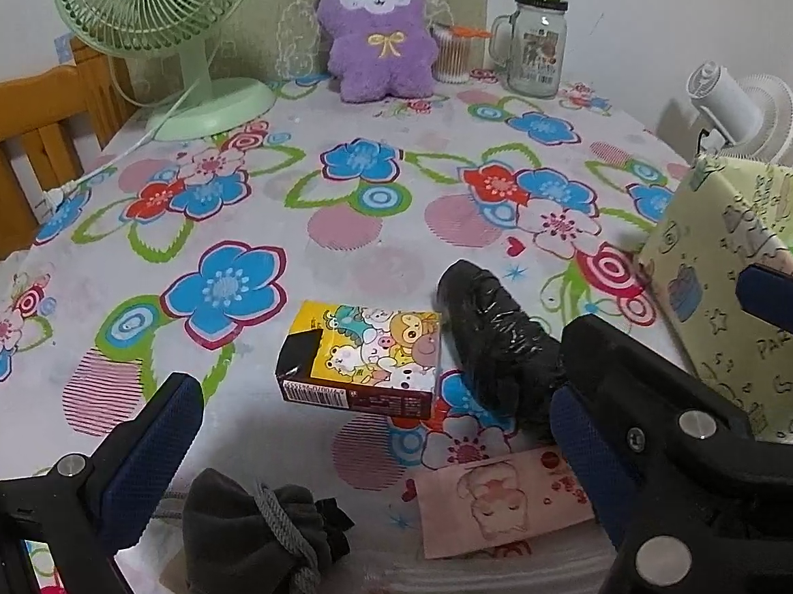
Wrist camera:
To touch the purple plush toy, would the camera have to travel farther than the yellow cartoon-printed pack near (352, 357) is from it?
yes
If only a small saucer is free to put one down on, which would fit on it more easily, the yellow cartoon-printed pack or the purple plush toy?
the yellow cartoon-printed pack
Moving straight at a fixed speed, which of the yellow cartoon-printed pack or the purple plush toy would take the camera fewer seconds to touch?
the yellow cartoon-printed pack
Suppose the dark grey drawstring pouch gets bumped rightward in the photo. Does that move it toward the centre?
yes
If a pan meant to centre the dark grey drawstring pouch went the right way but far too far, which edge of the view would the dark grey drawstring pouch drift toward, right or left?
right
